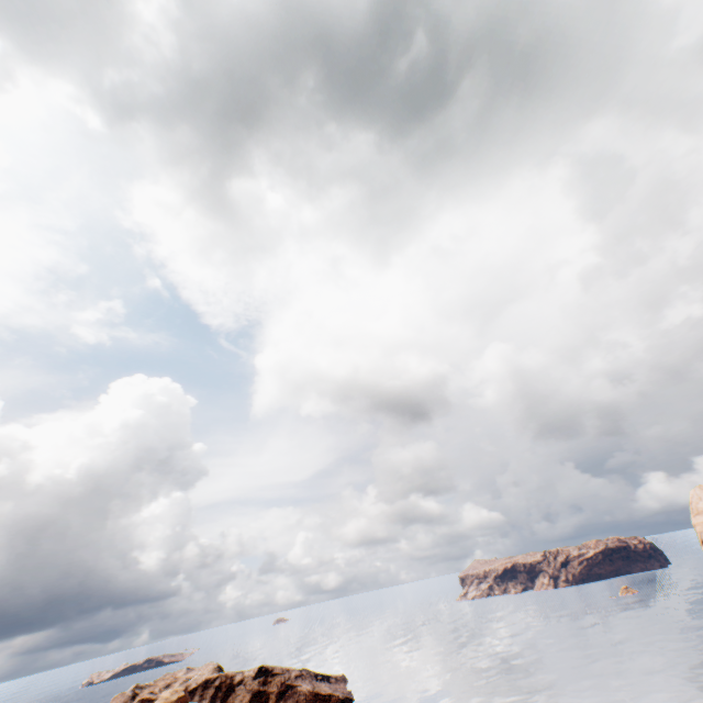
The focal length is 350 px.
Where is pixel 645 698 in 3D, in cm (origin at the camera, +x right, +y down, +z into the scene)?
(4449, 5247, 5322)

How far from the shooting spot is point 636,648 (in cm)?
7275

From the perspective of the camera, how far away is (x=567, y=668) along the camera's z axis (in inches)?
2773

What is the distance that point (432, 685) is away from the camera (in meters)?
76.5

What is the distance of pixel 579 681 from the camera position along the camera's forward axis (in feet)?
208

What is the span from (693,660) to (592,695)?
70.8 ft

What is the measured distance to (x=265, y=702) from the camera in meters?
76.1

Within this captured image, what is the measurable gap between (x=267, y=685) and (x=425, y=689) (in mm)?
34860

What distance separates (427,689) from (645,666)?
41.6 metres

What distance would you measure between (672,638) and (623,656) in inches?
540

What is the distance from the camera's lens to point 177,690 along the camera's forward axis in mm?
74312

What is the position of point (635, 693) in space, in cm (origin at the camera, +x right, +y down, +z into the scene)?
(4456, 5369, 5516)

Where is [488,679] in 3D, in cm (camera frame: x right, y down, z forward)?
(2860, 6856, 7350)

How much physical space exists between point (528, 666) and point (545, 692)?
53.7 ft

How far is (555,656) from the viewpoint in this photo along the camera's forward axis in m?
78.4

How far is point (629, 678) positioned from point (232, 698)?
3102 inches

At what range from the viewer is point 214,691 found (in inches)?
3081

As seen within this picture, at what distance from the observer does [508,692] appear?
6525 centimetres
